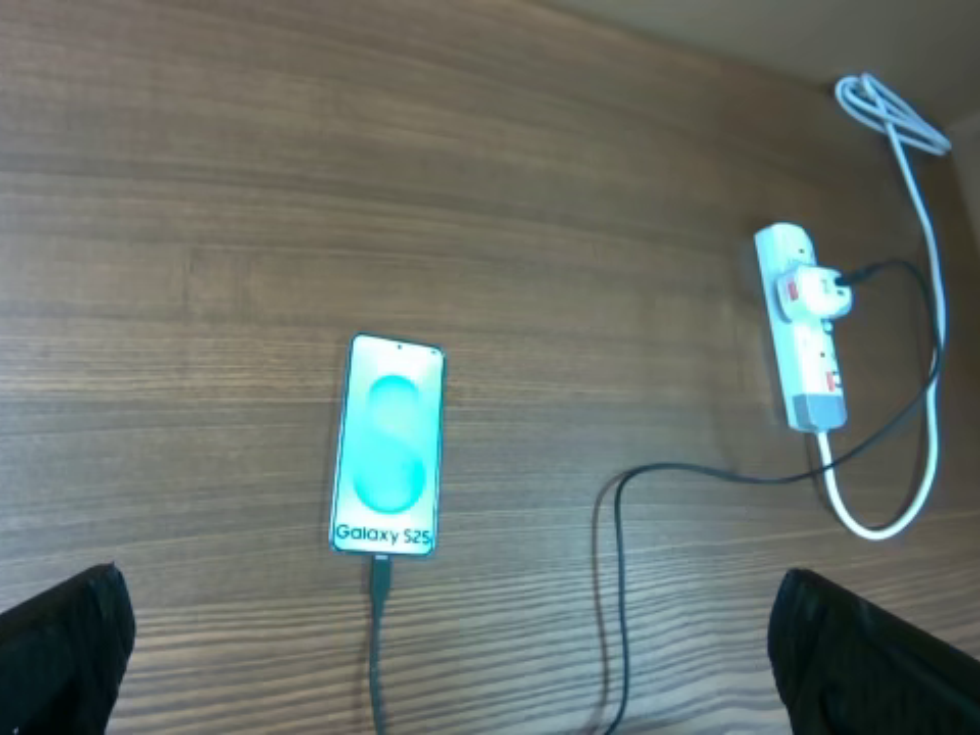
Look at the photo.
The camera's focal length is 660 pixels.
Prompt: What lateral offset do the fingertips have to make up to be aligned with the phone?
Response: 48 mm to the left

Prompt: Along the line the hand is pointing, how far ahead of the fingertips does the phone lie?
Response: 305 mm

